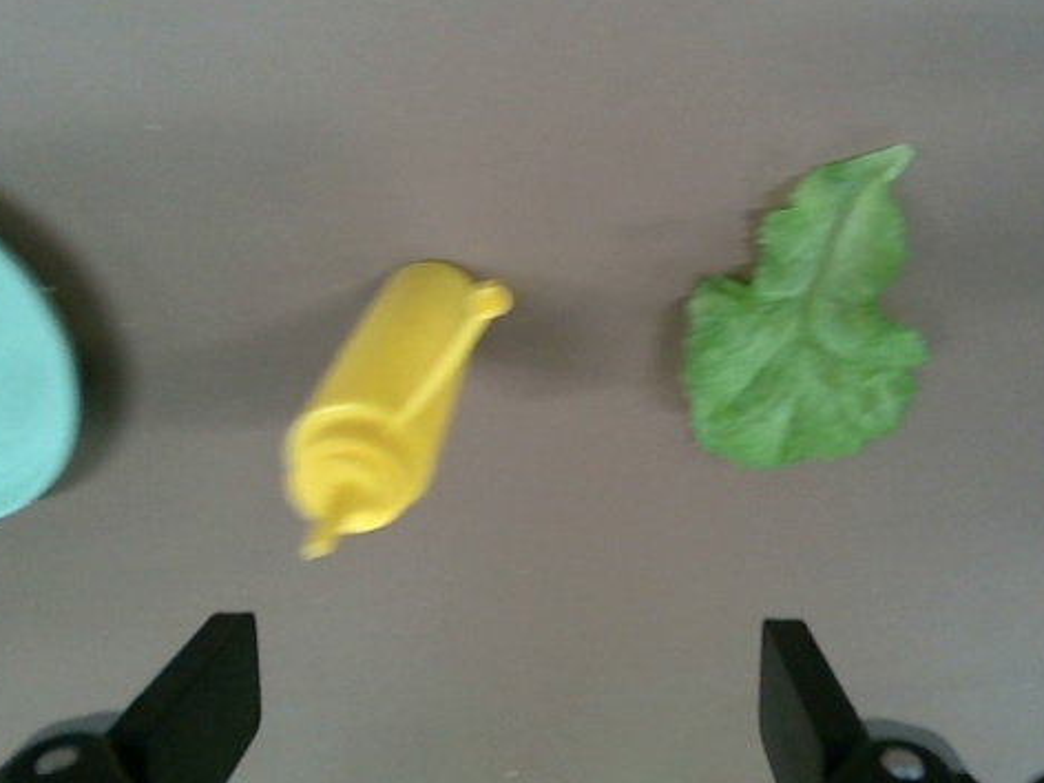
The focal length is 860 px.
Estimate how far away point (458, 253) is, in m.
0.402
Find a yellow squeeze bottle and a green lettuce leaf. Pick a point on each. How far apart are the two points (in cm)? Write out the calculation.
Yellow squeeze bottle: at (363, 443), depth ~ 27.6 cm
Green lettuce leaf: at (797, 372), depth ~ 41.1 cm
Gap in the image plane ~ 17.6 cm
Depth gap = 41.1 - 27.6 = 13.5 cm
Straight-line distance = sqrt(gap in the image plane**2 + depth gap**2) = sqrt(17.6**2 + 13.5**2) = 22.2 cm
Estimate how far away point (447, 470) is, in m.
0.455
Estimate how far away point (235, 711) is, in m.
0.140
